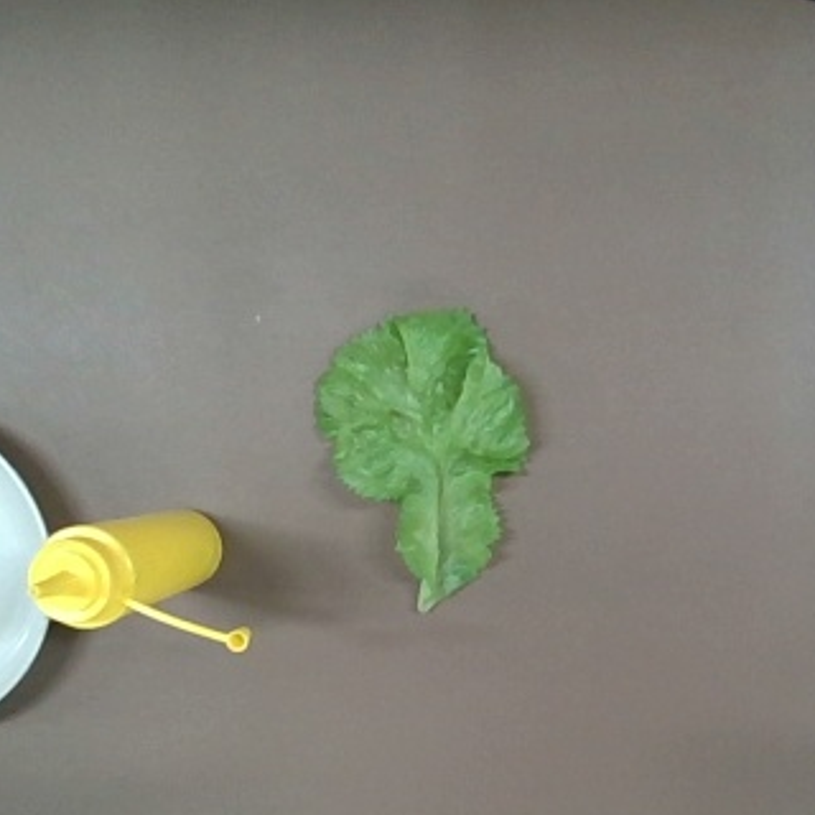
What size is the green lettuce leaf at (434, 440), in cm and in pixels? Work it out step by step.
True span ≈ 14.1 cm
Endpoints: (368, 332), (495, 541)
Span in the image = √((495 − 368)² + (541 − 332)²) = 245 px
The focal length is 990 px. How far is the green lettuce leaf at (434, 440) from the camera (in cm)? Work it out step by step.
Distance = focal length × true span ÷ span in the image = 990 × 14.1 ÷ 245 = 57.0 cm
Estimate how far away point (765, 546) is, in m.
0.585
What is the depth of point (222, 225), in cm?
56.6
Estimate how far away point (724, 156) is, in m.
0.557
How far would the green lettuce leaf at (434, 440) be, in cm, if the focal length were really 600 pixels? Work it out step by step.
Distance = focal length × true span ÷ span in the image = 600 × 14.1 ÷ 245 = 34.5 cm
